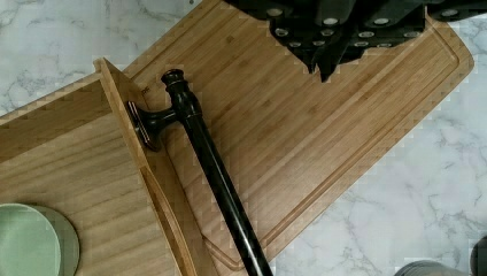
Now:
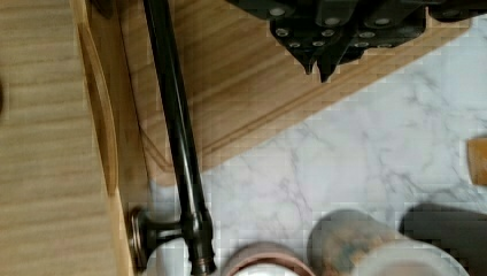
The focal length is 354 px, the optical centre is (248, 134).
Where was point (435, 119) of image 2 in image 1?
[470, 153]
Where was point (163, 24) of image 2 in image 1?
[207, 146]
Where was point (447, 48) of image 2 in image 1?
[461, 86]
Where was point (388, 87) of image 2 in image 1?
[416, 137]
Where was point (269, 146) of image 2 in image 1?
[323, 220]
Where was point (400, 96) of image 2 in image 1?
[429, 141]
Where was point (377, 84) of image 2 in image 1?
[404, 137]
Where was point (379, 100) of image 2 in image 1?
[411, 151]
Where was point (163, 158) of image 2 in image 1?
[229, 257]
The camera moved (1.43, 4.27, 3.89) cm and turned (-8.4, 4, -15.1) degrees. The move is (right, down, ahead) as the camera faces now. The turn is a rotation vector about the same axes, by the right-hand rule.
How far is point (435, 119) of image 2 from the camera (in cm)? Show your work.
Match in image 1: (470, 153)
Lens distortion: small
With the camera's turn undone = (470, 153) rotated by (8.4, -4, 15.1) degrees = (430, 153)
Shift in y = 153 - 119 = 34 px
Pixels from centre = 153 - 134 = 19 px
Depth = (focal length * move down - pixels from centre * move ahead) / shift = (354 * 4.27 - 19 * 3.89) / 34 = (1511.58 - 73.91) / 34 = 1437.67 / 34 = 42.3 cm
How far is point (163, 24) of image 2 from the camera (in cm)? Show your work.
Match in image 1: (207, 146)
Lens distortion: small
With the camera's turn undone = (207, 146) rotated by (8.4, -4, 15.1) degrees = (187, 80)
Shift in y = 80 - 24 = 56 px
Pixels from centre = 80 - 134 = -54 px
Depth = (focal length * move down - pixels from centre * move ahead) / shift = (354 * 4.27 - (-54) * 3.89) / 56 = (1511.58 - (-210.06)) / 56 = 1721.64 / 56 = 30.7 cm
